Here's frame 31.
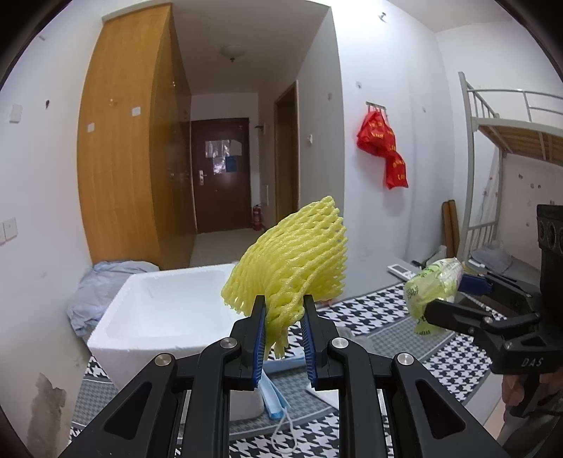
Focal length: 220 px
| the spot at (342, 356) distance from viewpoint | 72 millimetres |
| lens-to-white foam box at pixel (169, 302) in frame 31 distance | 297 millimetres |
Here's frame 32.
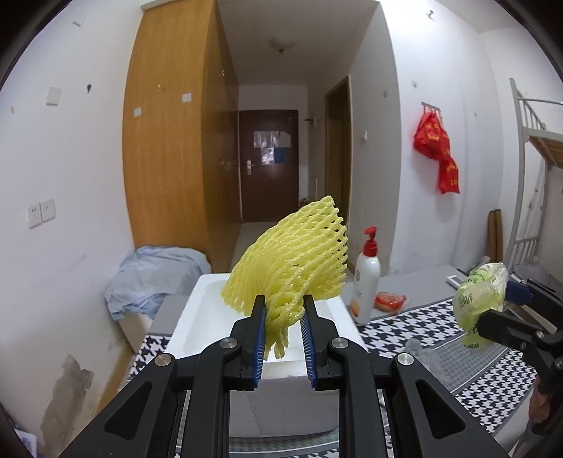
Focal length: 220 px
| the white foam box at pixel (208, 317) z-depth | 248 millimetres |
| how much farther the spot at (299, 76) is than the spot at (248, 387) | 2638 millimetres |
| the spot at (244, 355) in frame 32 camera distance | 74 millimetres |
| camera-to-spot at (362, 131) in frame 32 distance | 1633 millimetres |
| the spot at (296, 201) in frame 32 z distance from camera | 3873 millimetres |
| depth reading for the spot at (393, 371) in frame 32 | 62 millimetres |
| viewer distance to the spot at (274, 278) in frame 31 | 112 millimetres |
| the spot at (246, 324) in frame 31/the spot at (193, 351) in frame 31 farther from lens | The spot at (193, 351) in frame 31 |
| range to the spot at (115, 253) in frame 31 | 1159 millimetres |
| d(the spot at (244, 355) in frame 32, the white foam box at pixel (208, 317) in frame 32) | 197 millimetres |
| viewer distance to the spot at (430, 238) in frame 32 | 1432 millimetres |
